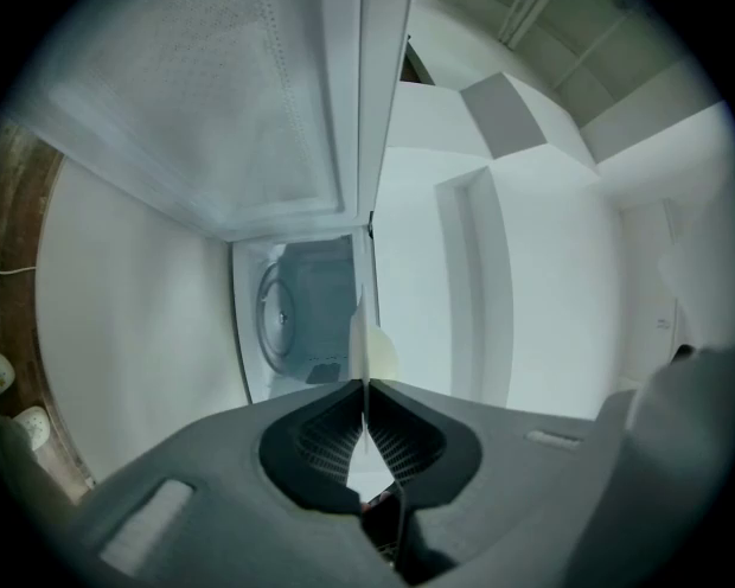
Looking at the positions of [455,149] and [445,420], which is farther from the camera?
[455,149]

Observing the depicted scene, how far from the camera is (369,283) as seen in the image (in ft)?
0.90

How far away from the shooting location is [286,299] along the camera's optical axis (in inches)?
16.60

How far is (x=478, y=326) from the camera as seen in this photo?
649 millimetres

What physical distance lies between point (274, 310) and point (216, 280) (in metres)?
0.14

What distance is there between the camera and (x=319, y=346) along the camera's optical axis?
1.738 feet

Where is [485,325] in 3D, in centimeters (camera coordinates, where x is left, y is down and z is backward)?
(-47.5, 12.8, -64.0)

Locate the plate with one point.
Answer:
(363, 345)

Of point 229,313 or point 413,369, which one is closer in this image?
point 229,313

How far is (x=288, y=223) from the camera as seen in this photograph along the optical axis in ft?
0.77

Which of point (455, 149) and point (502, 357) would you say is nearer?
point (455, 149)

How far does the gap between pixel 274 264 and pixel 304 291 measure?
6.66 inches

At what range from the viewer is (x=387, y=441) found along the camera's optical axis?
0.08m

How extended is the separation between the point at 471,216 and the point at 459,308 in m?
0.39

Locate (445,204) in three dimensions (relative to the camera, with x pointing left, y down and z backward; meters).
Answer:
(-0.312, -0.361, -0.642)

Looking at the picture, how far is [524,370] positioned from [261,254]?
34.37 inches

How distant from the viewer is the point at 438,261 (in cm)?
63.9

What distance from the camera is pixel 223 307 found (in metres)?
0.26
